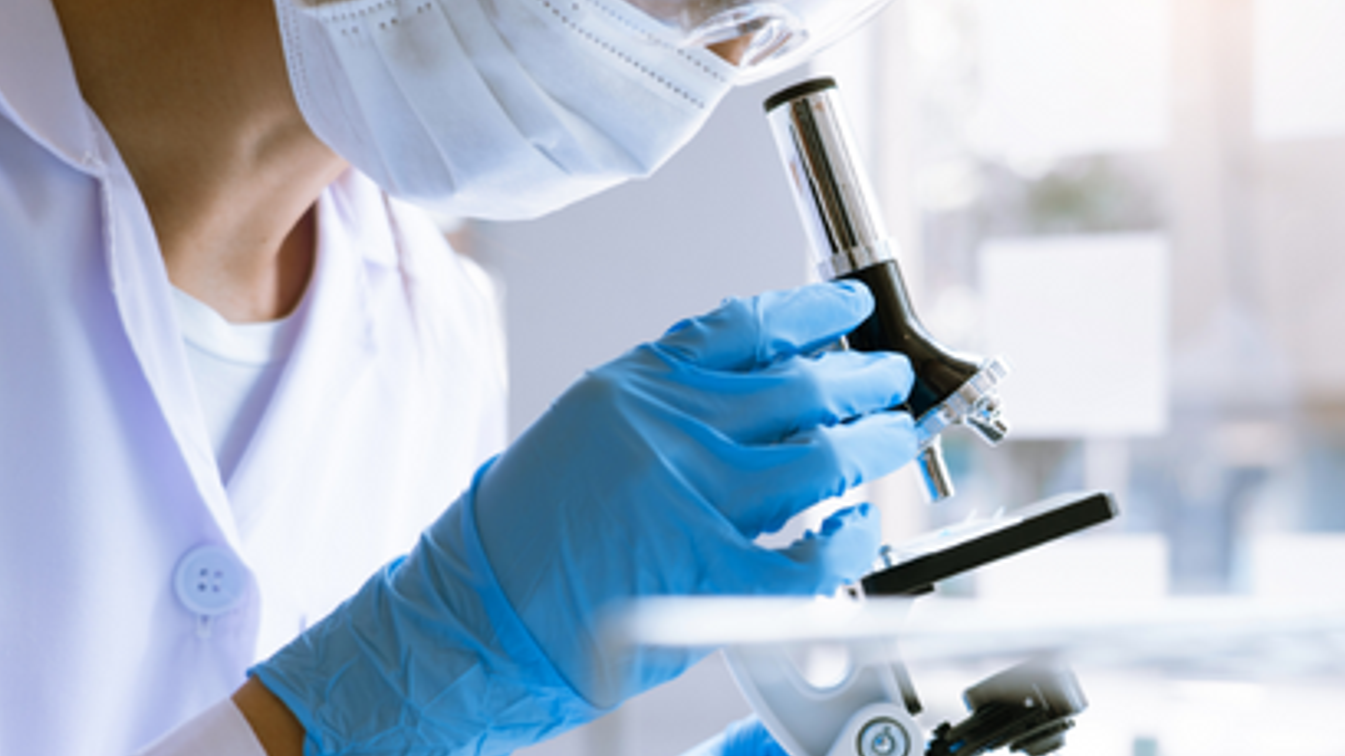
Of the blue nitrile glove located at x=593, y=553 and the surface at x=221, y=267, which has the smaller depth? The blue nitrile glove located at x=593, y=553.
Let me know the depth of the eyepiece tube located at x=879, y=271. 47.0 cm.
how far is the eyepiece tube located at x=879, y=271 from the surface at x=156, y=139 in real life 25.7 cm.
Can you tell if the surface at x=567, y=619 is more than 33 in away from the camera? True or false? False.
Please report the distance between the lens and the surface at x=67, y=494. 50.2 cm.
